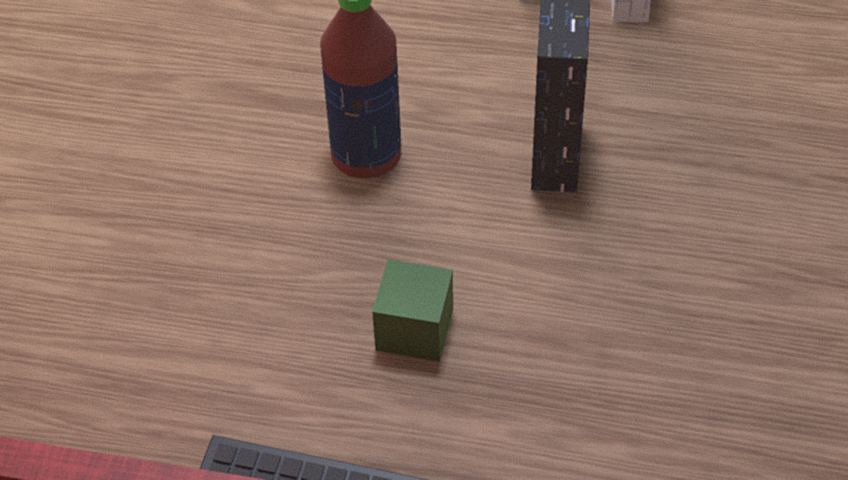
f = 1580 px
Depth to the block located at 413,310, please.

1.35 m.

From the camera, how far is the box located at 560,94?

1.40 m.

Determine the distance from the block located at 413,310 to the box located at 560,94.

0.24 m.

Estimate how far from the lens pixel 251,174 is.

1.52 m.

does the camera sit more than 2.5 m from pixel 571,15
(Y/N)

N.

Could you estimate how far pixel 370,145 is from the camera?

1.48 m.

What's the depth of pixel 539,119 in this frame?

1.43 m.

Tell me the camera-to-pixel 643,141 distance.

1.54 m.

